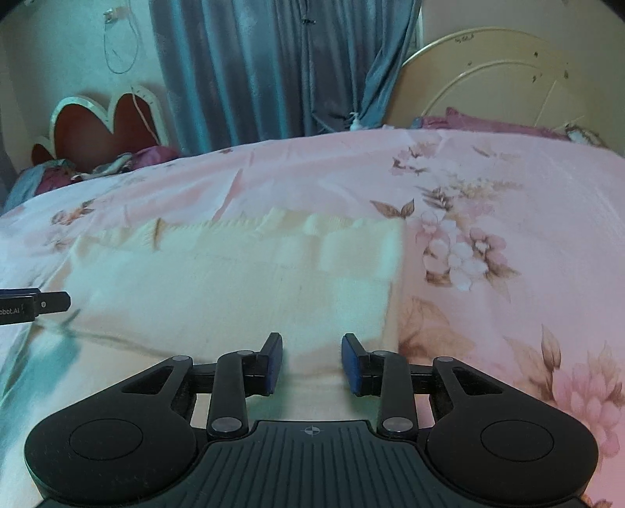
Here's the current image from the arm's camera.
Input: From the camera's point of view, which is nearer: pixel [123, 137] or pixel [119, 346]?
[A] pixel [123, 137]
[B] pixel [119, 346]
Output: B
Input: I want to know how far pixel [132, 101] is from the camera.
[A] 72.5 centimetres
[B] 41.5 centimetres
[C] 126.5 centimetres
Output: C
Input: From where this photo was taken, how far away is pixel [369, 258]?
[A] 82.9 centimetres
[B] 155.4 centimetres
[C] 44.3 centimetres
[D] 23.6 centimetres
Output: D
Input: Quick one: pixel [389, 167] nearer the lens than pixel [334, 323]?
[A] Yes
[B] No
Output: B
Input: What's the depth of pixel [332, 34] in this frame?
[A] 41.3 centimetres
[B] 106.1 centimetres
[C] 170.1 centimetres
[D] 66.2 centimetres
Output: B
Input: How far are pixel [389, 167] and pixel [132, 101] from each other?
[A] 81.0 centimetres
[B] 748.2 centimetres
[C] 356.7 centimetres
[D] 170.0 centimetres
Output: D
